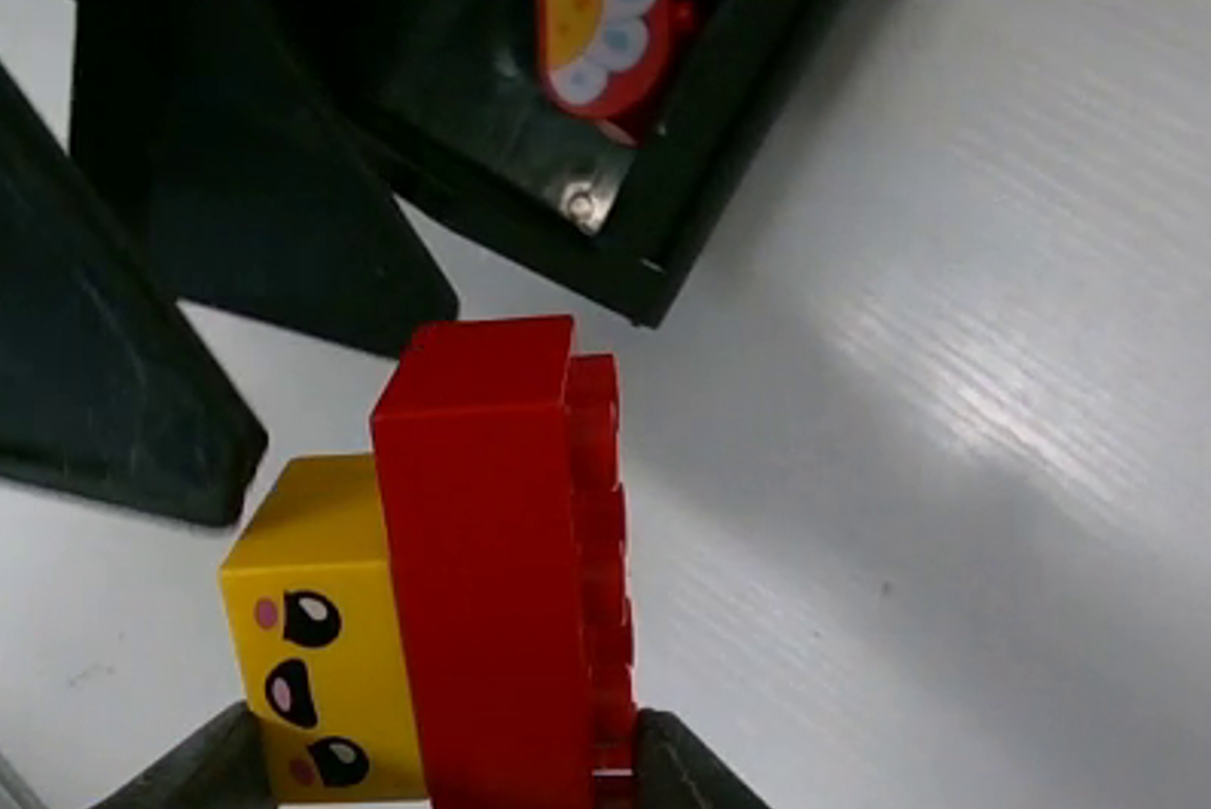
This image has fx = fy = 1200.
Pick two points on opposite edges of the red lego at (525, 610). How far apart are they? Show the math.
Physical size ~ 2.4 cm
Endpoints: (402, 618), (627, 605)
Size in pixels = sqrt((627 - 402)**2 + (618 - 605)**2) = 225 px
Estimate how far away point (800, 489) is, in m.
0.334
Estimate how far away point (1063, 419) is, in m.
0.300
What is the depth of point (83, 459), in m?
0.130
